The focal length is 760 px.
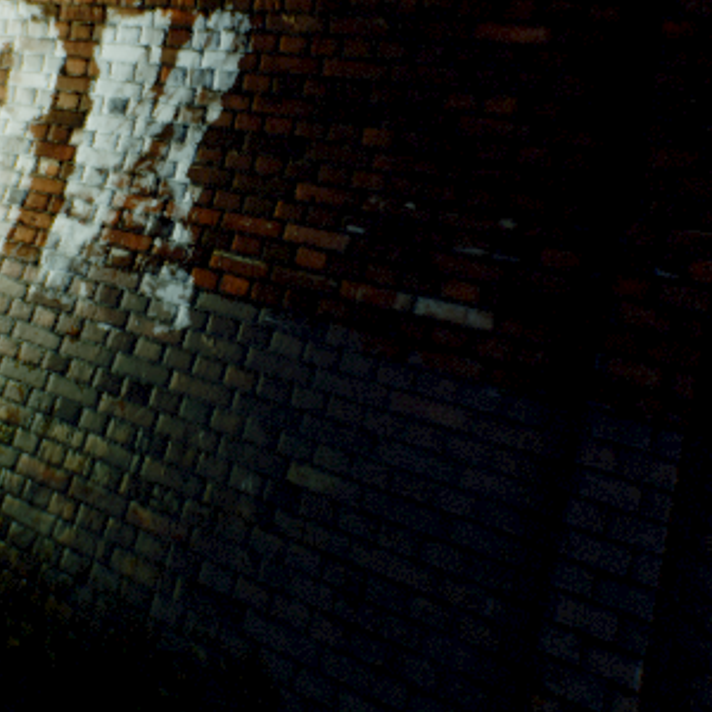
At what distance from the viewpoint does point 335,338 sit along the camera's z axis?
3094 mm

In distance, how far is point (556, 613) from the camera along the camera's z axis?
253 cm

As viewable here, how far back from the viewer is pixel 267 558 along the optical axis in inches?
119

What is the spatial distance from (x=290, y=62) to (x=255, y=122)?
0.31 meters

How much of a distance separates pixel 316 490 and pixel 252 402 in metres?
0.43

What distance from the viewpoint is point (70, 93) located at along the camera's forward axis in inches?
144

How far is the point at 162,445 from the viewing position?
10.6ft

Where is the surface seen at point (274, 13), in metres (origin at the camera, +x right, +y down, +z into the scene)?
(-0.36, -1.54, 3.21)

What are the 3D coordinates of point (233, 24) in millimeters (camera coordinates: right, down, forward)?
(-562, -1534, 3287)

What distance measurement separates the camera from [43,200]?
3640 mm

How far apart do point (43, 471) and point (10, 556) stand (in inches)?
14.7

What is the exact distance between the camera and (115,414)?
331cm

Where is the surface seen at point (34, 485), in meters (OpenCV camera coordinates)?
(-1.43, 0.57, 3.35)

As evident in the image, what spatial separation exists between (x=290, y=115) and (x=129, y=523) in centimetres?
187

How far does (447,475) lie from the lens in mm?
2892

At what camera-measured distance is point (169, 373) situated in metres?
3.27

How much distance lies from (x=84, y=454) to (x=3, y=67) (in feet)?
7.24
